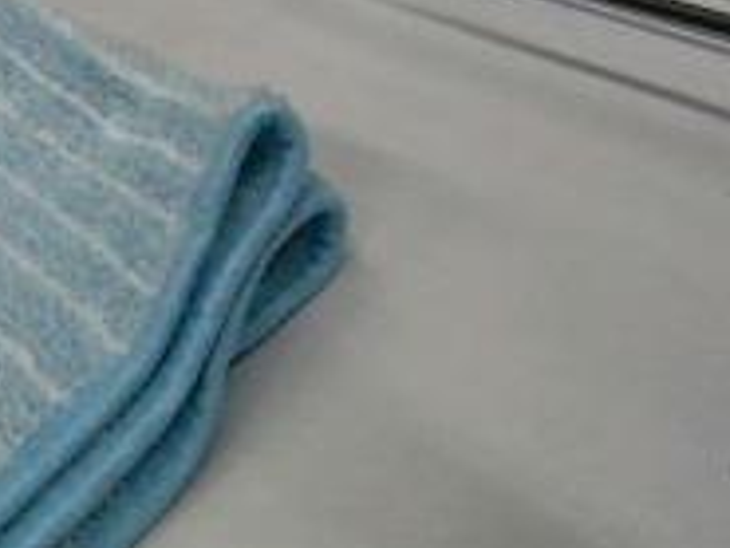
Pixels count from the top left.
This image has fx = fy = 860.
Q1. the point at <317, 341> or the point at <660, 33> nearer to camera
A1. The point at <317, 341>

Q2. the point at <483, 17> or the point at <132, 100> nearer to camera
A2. The point at <132, 100>

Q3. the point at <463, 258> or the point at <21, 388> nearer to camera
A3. The point at <21, 388>

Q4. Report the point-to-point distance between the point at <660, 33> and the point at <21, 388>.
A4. 17.2 cm

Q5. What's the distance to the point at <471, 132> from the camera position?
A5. 20.9 cm

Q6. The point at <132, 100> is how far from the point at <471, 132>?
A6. 8.1 cm

